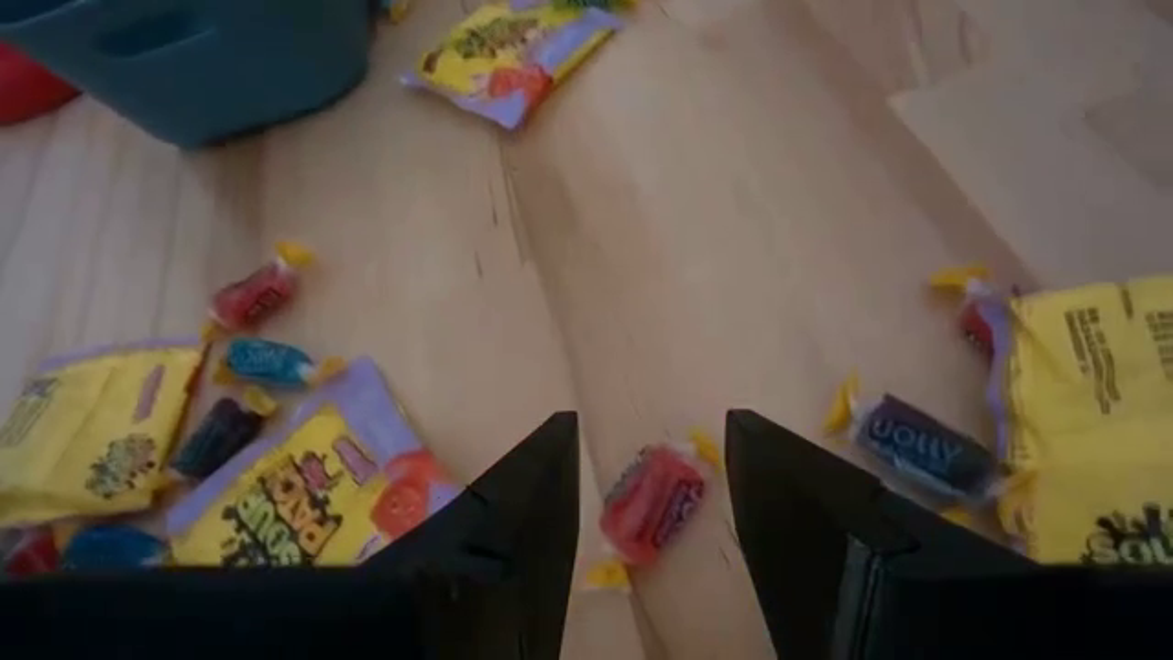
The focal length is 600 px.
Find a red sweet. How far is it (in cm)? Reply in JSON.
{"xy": [653, 497], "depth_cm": 15.8}
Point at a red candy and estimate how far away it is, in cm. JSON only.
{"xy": [253, 296], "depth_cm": 22.8}
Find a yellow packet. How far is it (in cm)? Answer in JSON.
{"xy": [87, 431], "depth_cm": 21.4}
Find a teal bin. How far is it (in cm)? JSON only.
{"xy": [206, 66], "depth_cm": 25.1}
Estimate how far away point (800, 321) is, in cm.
17.9
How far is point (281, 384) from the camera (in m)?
0.209
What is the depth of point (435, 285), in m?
0.219
